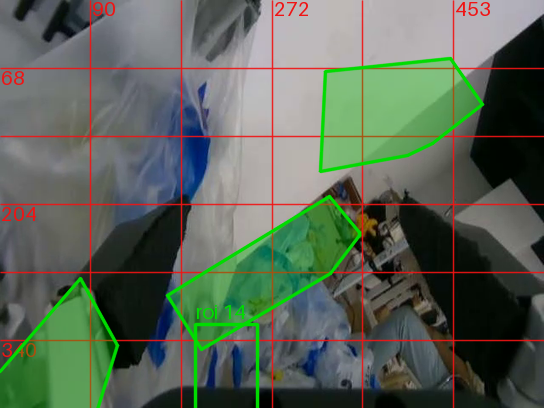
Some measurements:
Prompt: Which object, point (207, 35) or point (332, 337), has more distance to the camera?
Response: point (332, 337)

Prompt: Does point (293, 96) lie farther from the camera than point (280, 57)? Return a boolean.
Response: true

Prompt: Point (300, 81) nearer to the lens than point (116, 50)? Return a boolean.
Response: false

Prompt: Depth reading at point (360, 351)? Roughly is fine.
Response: 115 cm

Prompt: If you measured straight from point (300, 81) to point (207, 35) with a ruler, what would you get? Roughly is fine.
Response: 19 cm

